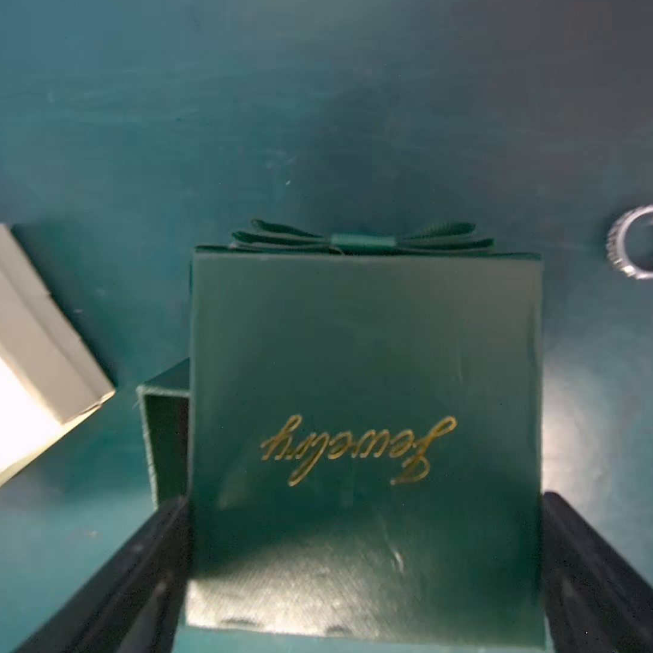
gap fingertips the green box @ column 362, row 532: 1.0 cm
